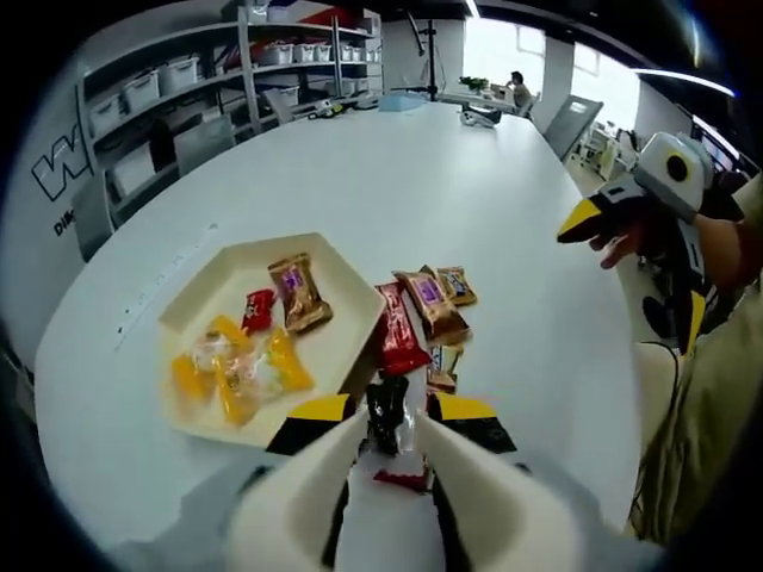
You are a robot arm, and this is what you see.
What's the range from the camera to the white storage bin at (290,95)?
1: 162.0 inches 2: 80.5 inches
2: 80.5 inches
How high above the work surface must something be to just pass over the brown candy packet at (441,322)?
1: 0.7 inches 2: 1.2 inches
1: 0.7 inches
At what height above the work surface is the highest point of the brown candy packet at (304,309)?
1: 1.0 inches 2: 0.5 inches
1: 1.0 inches
